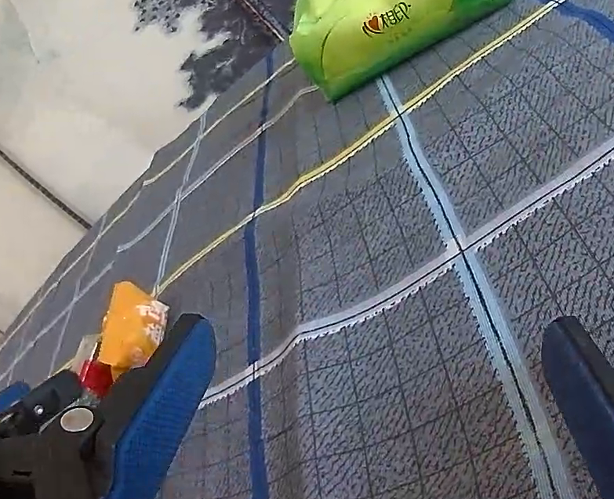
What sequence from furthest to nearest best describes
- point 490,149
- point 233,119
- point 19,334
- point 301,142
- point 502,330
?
point 19,334, point 233,119, point 301,142, point 490,149, point 502,330

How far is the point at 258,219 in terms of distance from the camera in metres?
0.28

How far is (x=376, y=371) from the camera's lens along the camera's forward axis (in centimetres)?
16.0

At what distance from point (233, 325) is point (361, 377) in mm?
96

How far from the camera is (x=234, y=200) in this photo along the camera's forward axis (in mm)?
328

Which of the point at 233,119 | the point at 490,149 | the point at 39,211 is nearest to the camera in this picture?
the point at 490,149

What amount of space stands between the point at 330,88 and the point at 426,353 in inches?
7.83

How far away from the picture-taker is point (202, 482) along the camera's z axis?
0.19 meters

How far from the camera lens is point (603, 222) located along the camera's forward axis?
12.6 cm

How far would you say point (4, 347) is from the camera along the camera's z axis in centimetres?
72.2

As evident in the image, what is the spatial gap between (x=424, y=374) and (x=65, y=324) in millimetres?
455

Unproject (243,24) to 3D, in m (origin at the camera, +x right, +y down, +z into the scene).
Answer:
(-0.096, -0.307, 0.614)

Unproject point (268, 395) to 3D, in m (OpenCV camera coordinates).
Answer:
(-0.017, 0.059, 0.190)

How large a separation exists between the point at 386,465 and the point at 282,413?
53 mm

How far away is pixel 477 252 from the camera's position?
0.16 m

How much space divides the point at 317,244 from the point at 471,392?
0.365ft

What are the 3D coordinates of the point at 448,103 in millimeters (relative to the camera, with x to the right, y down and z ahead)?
(67, -69, 216)

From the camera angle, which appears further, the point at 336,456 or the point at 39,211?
the point at 39,211

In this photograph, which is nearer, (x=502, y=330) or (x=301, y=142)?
(x=502, y=330)

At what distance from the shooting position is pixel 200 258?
1.032ft

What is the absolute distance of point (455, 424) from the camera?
0.13 metres

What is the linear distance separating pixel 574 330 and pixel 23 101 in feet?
2.69

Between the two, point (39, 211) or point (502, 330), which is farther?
point (39, 211)
